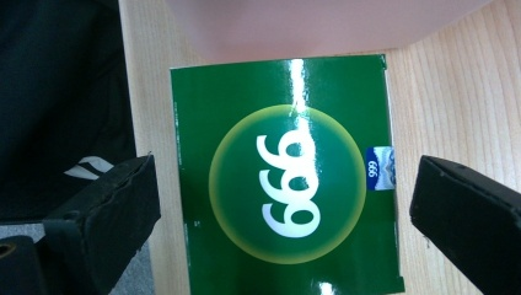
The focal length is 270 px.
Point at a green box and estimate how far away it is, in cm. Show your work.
Position in the image: (286, 173)
Edge pixels: (181, 188), (392, 171)
Span in the image = sqrt((392 - 181)**2 + (188 - 171)**2) = 212 px
True span ~ 7.3 cm
Distance from the camera = focal length * true span / span in the image = 270 * 7.3 / 212 = 9.3 cm
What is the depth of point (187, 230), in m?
0.091
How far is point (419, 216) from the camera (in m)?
0.085
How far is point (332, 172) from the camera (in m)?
0.092
